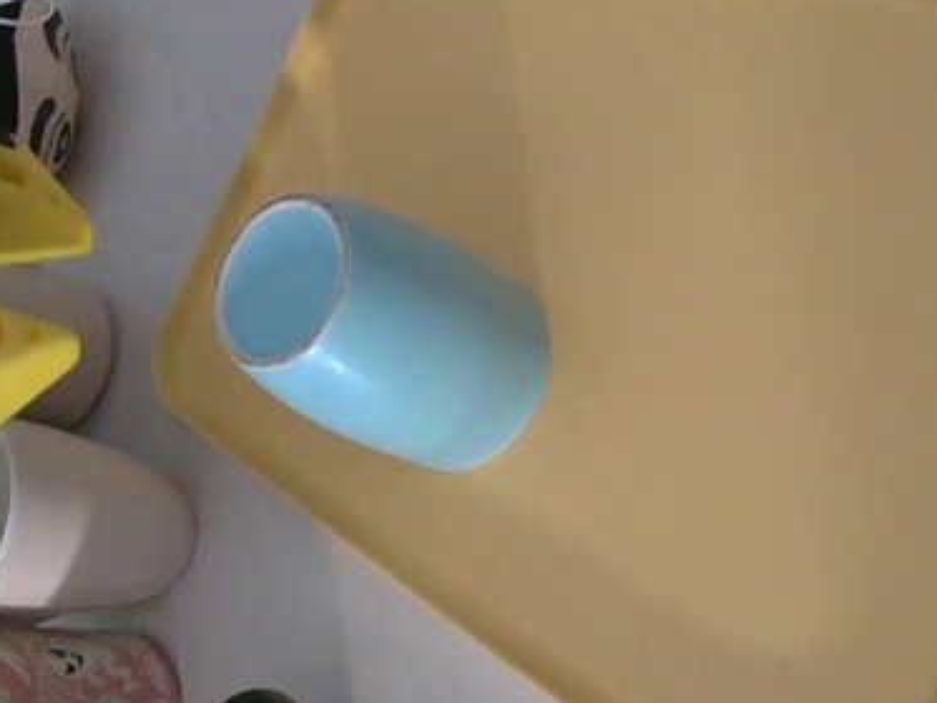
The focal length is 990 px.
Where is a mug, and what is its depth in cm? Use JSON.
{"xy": [357, 317], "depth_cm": 30.3}
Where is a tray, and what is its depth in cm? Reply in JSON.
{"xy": [867, 229], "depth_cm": 31.9}
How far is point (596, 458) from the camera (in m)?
0.358
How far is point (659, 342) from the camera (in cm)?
35.2
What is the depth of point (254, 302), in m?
0.318
